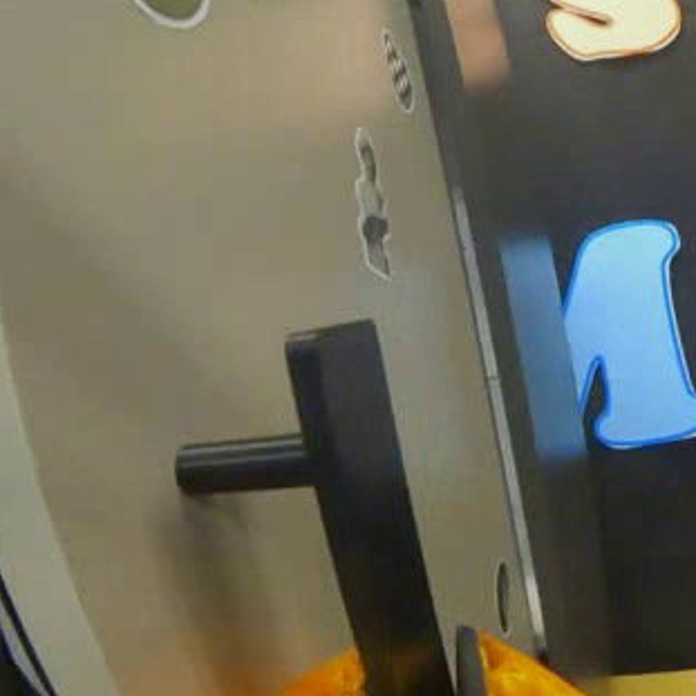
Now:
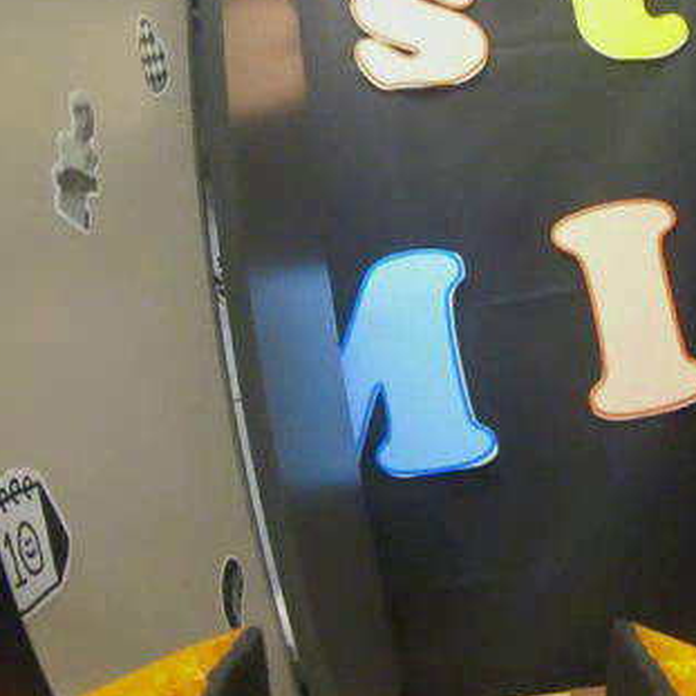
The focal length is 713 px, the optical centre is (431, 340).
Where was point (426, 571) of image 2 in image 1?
[643, 541]
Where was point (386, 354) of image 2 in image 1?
[605, 327]
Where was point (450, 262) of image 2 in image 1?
[664, 233]
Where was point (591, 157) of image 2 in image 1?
out of view
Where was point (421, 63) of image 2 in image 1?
[615, 32]
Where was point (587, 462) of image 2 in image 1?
out of view
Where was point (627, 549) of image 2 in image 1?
out of view
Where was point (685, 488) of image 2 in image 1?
out of view
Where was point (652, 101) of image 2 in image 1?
out of view
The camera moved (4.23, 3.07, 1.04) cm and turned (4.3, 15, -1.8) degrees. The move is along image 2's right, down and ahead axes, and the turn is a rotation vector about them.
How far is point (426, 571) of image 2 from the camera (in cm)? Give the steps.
Match in image 1: (643, 541)
Lens distortion: too large to triangulate
Depth by eye: about 83.3 cm
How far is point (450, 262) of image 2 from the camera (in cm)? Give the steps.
Match in image 1: (664, 233)
Lens distortion: too large to triangulate
Depth by eye: about 86.2 cm
